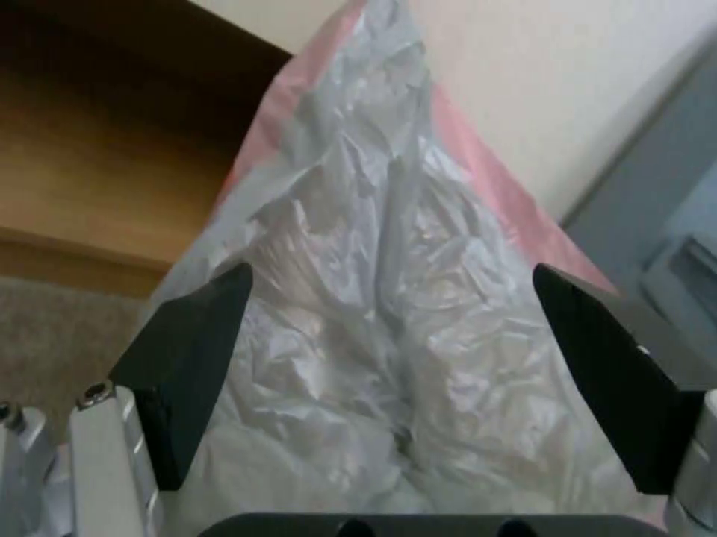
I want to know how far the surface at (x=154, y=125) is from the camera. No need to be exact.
roughly 48 cm
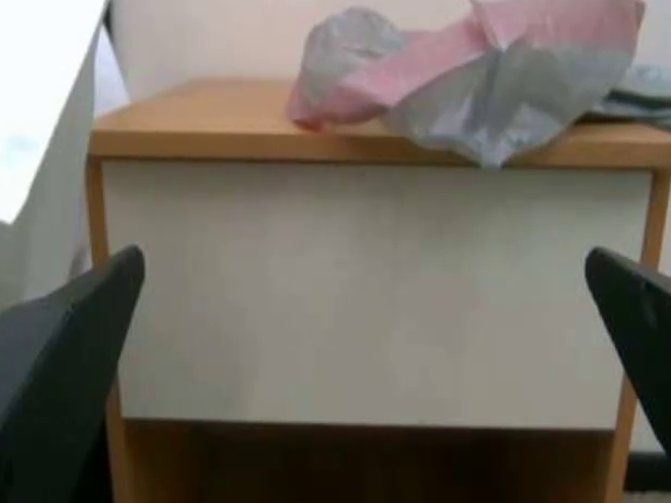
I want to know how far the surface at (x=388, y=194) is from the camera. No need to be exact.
roughly 34 cm
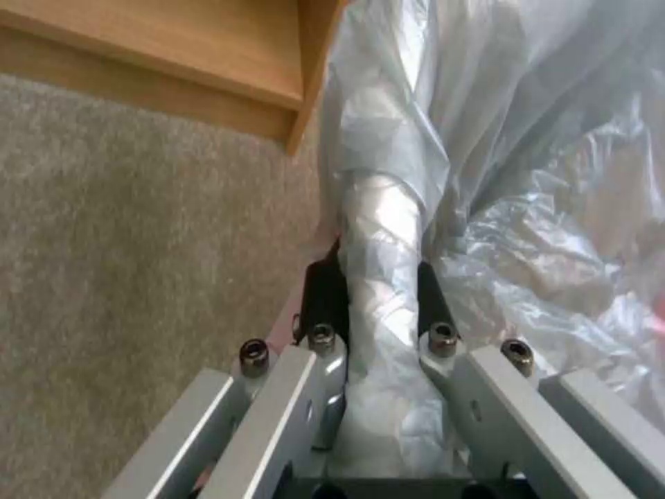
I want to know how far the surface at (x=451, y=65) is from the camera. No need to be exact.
roughly 14 cm
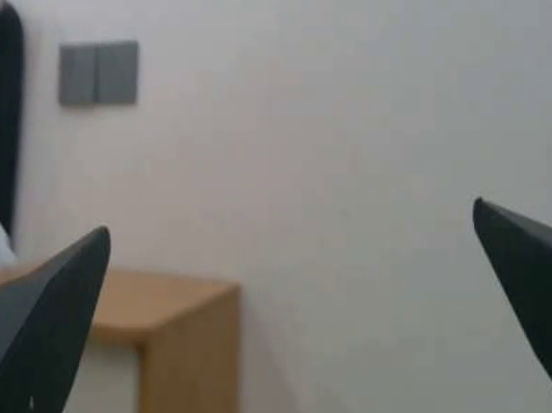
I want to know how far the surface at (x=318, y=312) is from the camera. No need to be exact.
roughly 76 cm
